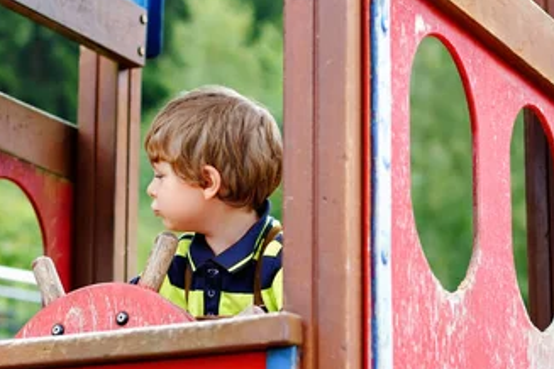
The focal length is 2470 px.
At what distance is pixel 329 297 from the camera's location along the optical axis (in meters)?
3.33

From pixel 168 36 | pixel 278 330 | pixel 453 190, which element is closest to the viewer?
pixel 278 330

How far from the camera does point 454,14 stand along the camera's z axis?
162 inches

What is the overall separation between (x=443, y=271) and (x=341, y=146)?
99.5 ft

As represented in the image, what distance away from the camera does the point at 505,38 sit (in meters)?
4.44

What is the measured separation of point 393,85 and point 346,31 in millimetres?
263

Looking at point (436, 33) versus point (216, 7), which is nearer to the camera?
point (436, 33)

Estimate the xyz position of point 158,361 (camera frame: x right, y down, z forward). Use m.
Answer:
(-0.17, 0.25, 3.44)

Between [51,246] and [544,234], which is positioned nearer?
[544,234]

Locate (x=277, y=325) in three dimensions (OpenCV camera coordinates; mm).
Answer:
(0, 186, 3252)

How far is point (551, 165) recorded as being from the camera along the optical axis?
16.6 ft

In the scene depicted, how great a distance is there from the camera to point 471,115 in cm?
427

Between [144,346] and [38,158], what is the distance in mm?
2959

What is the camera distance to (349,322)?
3.31 meters

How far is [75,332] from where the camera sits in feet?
12.9

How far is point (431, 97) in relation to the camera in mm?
33958

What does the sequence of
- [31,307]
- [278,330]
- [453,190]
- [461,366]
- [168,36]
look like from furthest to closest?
[168,36] → [453,190] → [31,307] → [461,366] → [278,330]

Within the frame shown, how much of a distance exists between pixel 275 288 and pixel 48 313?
29.3 inches

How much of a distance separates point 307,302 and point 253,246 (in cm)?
137

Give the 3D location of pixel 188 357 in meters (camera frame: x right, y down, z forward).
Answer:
(-0.12, 0.24, 3.39)

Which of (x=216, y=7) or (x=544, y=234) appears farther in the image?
(x=216, y=7)

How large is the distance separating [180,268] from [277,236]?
241 mm

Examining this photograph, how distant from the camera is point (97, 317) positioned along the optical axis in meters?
3.89
